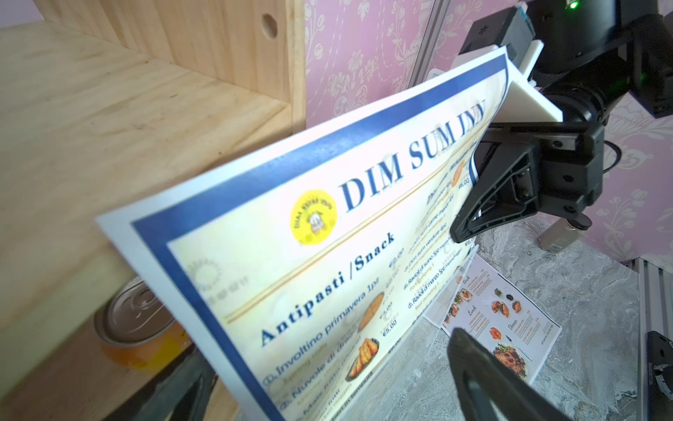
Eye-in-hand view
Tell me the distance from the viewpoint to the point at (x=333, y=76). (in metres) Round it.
about 0.48 metres
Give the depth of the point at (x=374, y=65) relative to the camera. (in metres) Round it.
about 0.57 metres
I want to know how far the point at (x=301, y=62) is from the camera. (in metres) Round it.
about 0.11 metres
